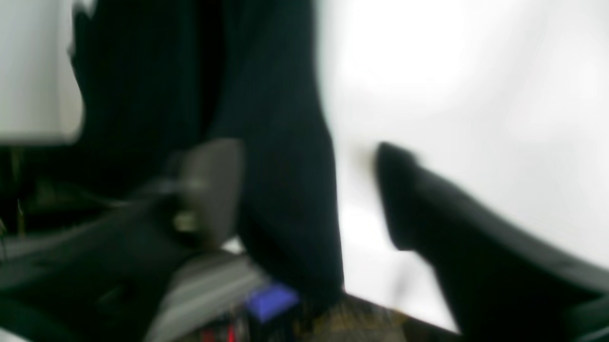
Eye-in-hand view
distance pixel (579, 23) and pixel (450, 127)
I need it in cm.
5.9 centimeters.

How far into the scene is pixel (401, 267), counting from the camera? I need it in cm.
15.1 centimeters.

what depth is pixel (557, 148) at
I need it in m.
0.107 meters.

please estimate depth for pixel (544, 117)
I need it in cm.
10.9 centimeters.

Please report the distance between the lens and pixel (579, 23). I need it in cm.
10.1 centimeters.

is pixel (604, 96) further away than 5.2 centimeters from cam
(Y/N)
Y.

